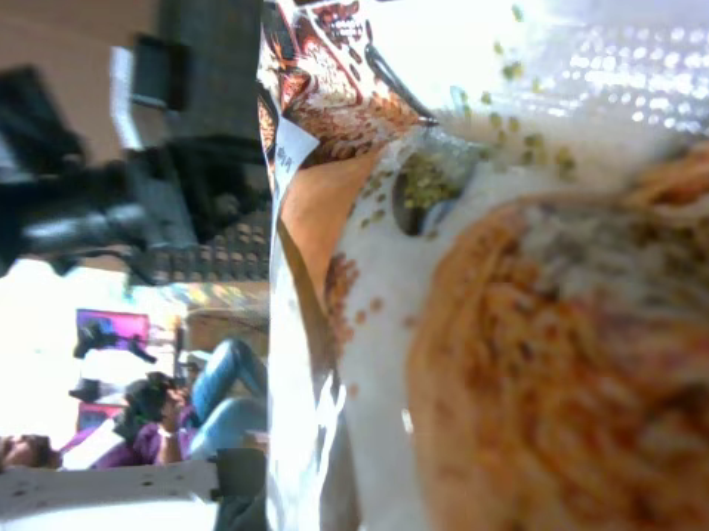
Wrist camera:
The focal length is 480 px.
Input: Depth check: is the point at column 175, row 317 in front of the point at column 102, row 379 from the camera's point of view? (yes/no)
Output: No
Input: Which has the larger depth value, the point at column 98, row 308 or the point at column 216, row 46?
Output: The point at column 98, row 308
Input: Could you check which is nearer to the camera, the point at column 209, row 317 or the point at column 96, row 224?
Output: The point at column 96, row 224
Input: Work out how far the point at column 2, row 471 is from the camera's viewpoint.
Output: Around 0.45m
Input: Tell me how far it is between the point at column 2, row 471 and the point at column 96, row 224.
Output: Around 0.28m
Input: How far is the point at column 216, row 46 to the point at column 175, row 317?
Output: Around 2.23m
